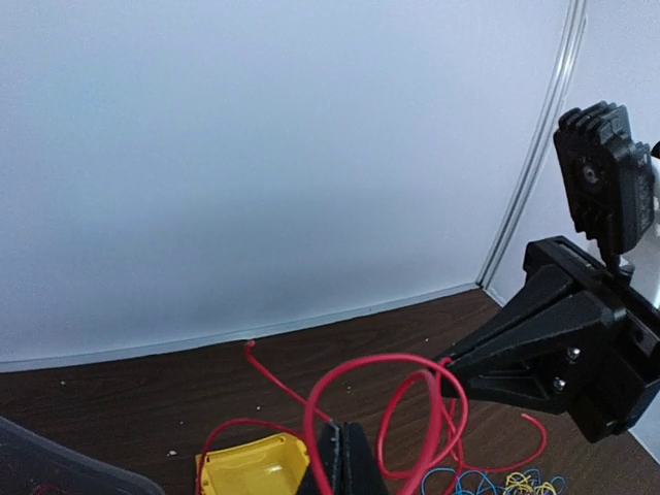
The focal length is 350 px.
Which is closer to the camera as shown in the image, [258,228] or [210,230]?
[210,230]

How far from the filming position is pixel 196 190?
422mm

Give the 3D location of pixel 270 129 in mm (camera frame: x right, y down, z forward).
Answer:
(-89, -167, 425)

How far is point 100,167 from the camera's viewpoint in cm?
34.4

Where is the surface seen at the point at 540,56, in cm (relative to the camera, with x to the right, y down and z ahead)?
(41.9, -41.9, 55.3)

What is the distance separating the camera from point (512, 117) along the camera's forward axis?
612mm

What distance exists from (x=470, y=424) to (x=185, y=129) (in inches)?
23.06

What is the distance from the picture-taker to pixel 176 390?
0.446m

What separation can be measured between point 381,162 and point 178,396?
0.469 meters

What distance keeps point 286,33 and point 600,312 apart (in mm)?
423

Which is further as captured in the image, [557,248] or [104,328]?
[104,328]

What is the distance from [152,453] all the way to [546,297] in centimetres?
46.0

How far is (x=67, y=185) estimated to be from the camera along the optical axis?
0.331 metres

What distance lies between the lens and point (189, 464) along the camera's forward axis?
1.167 feet

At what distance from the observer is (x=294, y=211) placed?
51.1cm

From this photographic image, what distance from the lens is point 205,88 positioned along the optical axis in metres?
0.357

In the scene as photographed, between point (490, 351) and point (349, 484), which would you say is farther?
point (490, 351)
